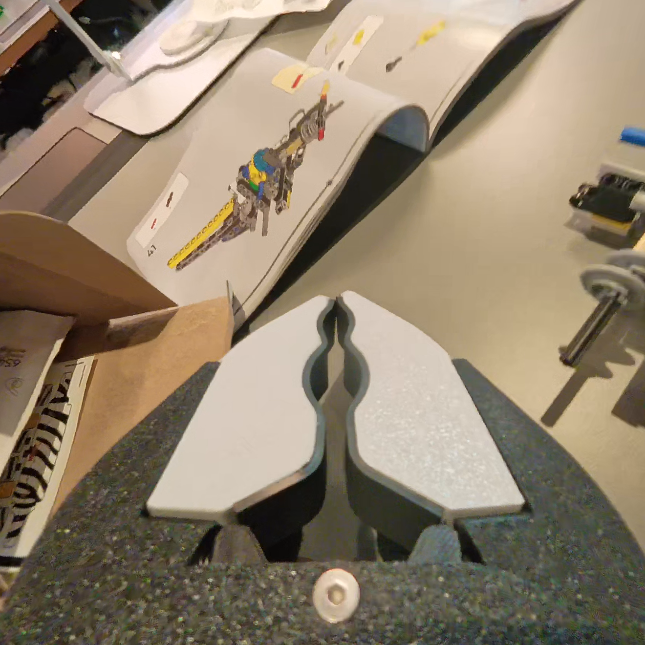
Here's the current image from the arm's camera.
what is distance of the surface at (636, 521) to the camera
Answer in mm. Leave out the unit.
114

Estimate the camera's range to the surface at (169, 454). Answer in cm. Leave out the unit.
7.4

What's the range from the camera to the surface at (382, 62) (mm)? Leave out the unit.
236

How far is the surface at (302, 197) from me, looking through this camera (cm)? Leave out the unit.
19.9

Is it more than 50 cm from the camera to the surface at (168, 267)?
Nope.

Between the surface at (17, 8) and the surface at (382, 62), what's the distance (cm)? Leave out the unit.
174.5

